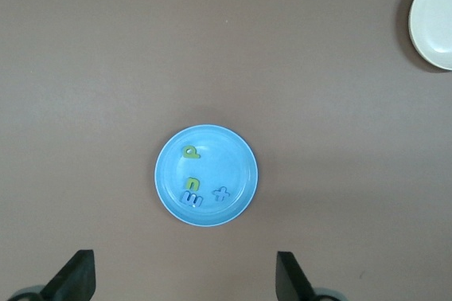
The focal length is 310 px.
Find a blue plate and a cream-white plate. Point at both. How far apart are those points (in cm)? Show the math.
Blue plate: at (228, 157), depth ≈ 61.7 cm
Cream-white plate: at (438, 17), depth ≈ 61.0 cm
Offset in the image plane ≈ 50.1 cm
Depth offset = 61.7 − 61.0 = 0.7 cm
Total distance = √(offset in the image plane² + depth offset²) = √(50.1² + 0.7²) = 50.1 cm
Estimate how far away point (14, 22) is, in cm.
58.1
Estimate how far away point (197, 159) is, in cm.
61.4
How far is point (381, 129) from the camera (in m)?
0.64
